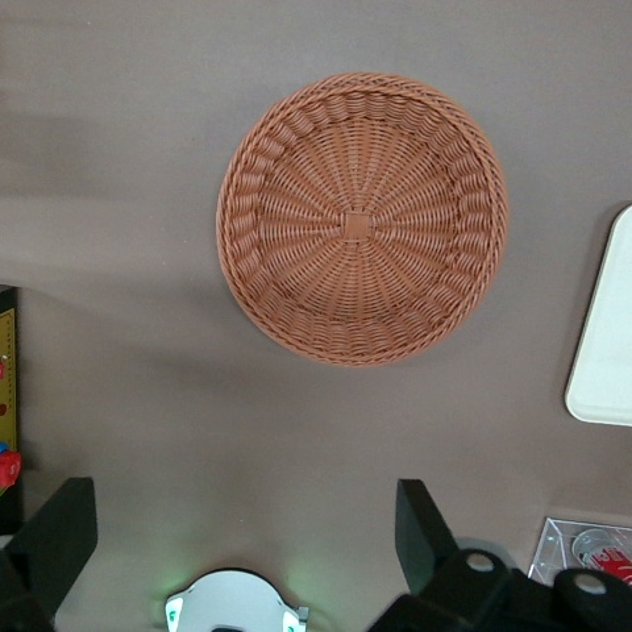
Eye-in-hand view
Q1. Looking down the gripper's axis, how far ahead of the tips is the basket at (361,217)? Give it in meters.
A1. 0.410

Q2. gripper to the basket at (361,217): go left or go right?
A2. right

